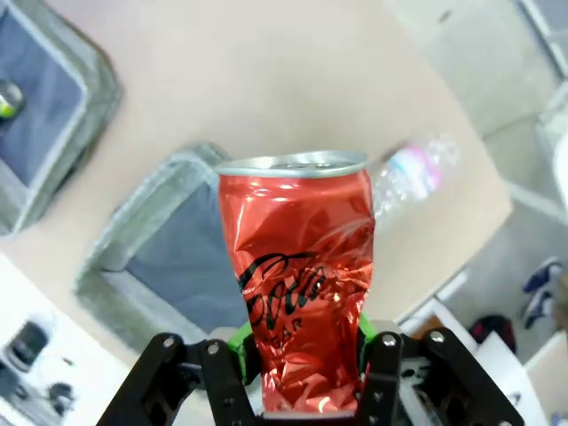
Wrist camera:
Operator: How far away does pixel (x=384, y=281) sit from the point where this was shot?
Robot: roughly 16.2 inches
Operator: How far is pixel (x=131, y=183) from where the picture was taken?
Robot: roughly 13.6 inches
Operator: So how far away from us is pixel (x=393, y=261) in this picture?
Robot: roughly 15.8 inches
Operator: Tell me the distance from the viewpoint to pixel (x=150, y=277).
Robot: roughly 15.0 inches
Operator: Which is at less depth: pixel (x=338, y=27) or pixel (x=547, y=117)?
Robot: pixel (x=338, y=27)
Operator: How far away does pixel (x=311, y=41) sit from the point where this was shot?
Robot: roughly 12.0 inches
